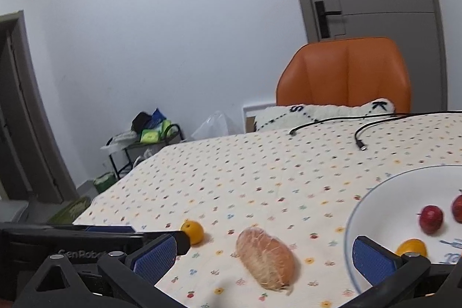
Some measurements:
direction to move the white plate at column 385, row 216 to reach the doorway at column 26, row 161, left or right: left
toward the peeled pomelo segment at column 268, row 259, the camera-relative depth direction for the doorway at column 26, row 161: closer
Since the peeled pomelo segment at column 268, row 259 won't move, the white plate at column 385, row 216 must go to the left in the image to meet it.
